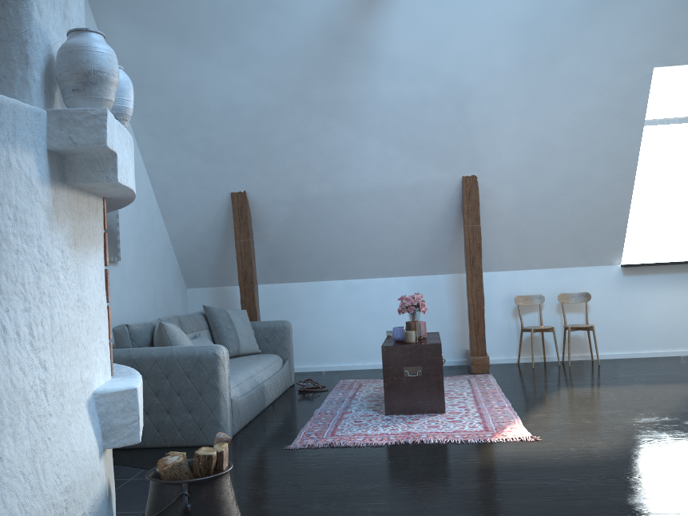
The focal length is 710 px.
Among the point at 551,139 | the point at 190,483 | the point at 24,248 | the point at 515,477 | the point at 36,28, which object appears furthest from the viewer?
the point at 551,139

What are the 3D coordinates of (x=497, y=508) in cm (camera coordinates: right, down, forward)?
(64, 105, 297)

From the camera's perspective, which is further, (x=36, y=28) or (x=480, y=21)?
(x=480, y=21)

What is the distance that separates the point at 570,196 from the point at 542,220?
363 millimetres

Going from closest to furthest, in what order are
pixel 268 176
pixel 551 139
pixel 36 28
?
pixel 36 28 → pixel 551 139 → pixel 268 176

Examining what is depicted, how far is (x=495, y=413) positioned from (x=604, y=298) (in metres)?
2.93

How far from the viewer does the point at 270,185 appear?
6795mm

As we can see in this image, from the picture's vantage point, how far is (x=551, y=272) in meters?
7.28

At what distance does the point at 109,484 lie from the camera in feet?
8.64

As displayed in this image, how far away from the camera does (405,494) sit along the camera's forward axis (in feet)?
10.6

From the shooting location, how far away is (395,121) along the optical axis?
20.6 ft

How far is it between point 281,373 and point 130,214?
1.95 meters

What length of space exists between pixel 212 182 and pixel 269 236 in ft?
2.69

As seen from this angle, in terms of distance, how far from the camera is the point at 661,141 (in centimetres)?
1271

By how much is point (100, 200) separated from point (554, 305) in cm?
553

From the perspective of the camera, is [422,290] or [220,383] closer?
[220,383]

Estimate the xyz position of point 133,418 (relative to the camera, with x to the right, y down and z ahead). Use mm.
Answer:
(-750, 569, 2538)

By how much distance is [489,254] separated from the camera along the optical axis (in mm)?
7197

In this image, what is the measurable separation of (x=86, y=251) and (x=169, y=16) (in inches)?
150

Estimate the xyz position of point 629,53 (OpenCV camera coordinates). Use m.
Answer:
(2.35, -1.68, 5.78)

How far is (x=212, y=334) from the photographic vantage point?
6.23 metres

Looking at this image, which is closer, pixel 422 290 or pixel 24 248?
pixel 24 248

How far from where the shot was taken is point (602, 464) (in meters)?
3.51
